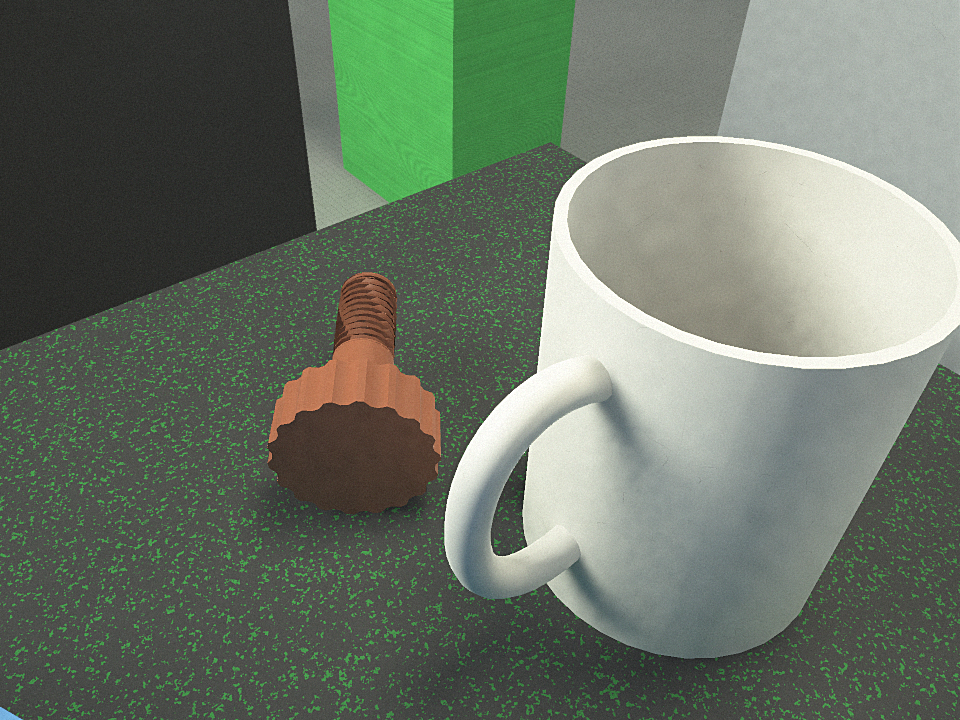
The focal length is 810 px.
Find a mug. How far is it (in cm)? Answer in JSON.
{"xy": [696, 426], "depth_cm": 15.6}
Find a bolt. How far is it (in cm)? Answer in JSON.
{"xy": [357, 415], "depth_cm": 21.3}
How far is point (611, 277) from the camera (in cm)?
22.3
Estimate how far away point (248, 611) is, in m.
0.217
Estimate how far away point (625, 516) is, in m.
0.183
